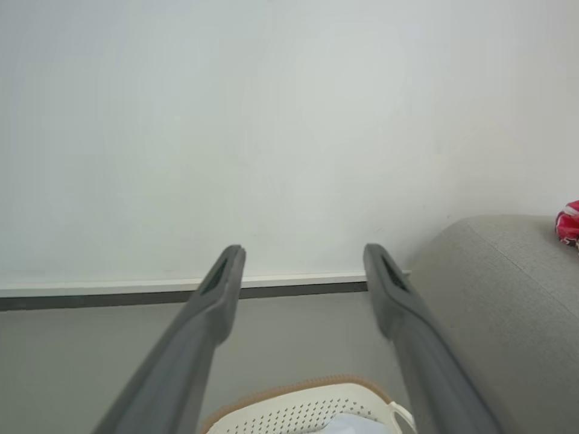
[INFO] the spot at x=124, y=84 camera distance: 448 mm
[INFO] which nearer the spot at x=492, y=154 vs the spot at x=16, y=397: the spot at x=16, y=397
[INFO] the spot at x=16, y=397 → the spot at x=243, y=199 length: 517 mm
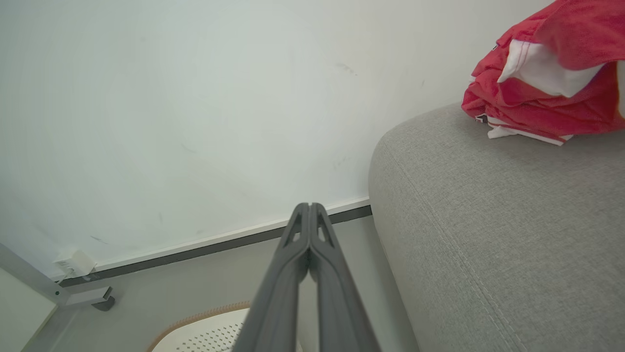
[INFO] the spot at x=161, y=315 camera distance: 684 mm
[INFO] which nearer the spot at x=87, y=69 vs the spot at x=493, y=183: the spot at x=493, y=183
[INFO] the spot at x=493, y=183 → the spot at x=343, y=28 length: 409 mm
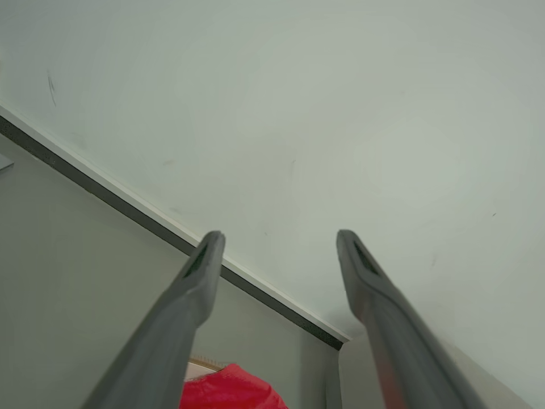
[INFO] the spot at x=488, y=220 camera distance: 613 mm
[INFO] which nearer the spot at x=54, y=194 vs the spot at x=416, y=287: the spot at x=54, y=194
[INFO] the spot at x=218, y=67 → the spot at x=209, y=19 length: 75 mm
